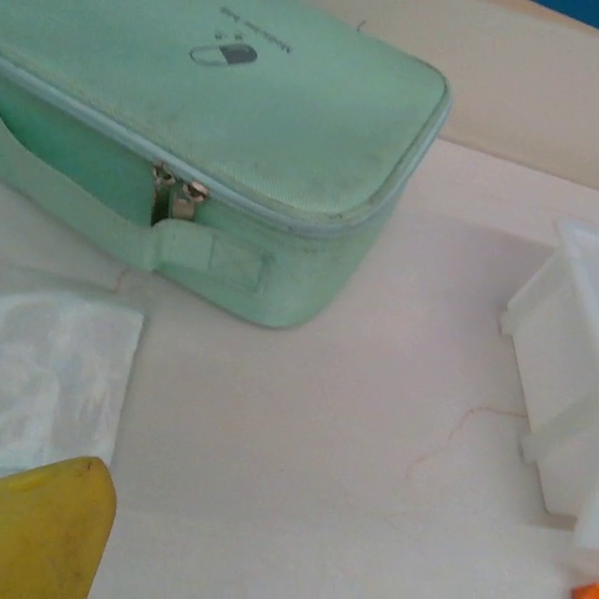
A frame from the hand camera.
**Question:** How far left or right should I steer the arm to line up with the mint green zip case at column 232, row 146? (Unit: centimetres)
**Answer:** Left 5.7 centimetres

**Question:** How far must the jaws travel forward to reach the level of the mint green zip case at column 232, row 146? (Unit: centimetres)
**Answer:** 16.9 centimetres

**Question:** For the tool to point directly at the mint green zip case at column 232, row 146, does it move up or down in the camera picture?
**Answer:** Up

